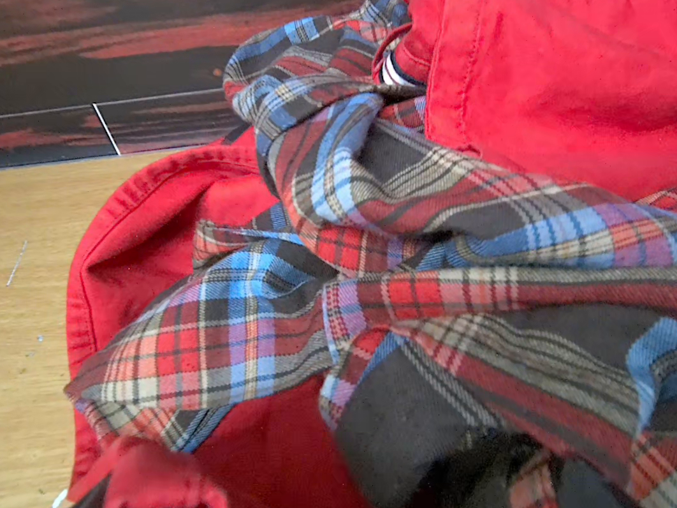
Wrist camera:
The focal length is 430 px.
Is the plain red garment at (635, 79) located at the right of the gripper, in this picture?
Answer:
Yes
How far ahead of your fingertips is the plain red garment at (635, 79), counting only the way the gripper faces? Reply in plain English.
Answer:
12.7 cm ahead.
In this camera frame, is the plain red garment at (635, 79) above or below where the gripper is pointing, i.e. should it move up or down? Reply in plain English.
Answer:
Go up.
